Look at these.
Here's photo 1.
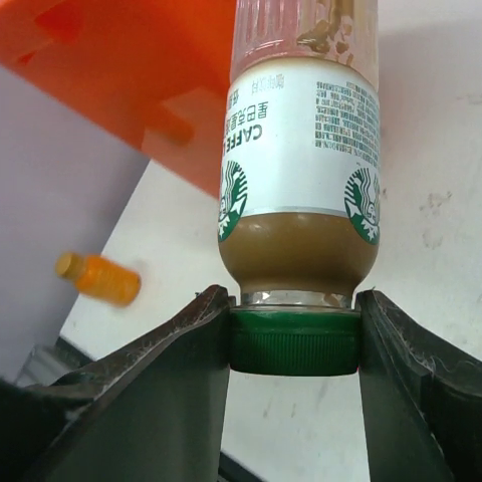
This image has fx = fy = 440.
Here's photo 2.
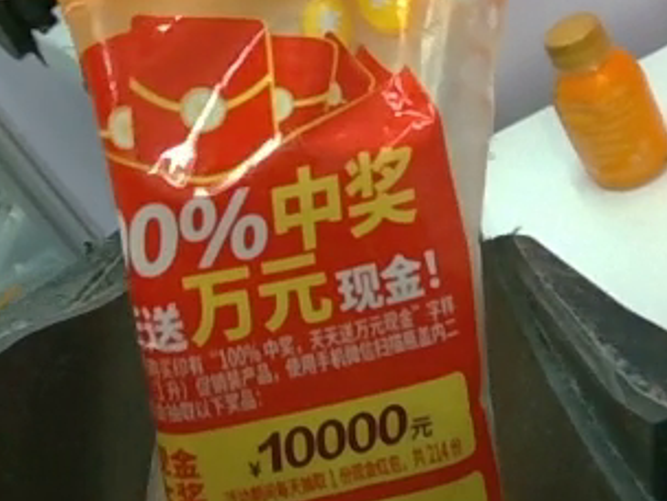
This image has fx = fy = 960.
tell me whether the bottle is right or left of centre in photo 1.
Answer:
left
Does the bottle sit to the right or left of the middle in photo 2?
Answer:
right
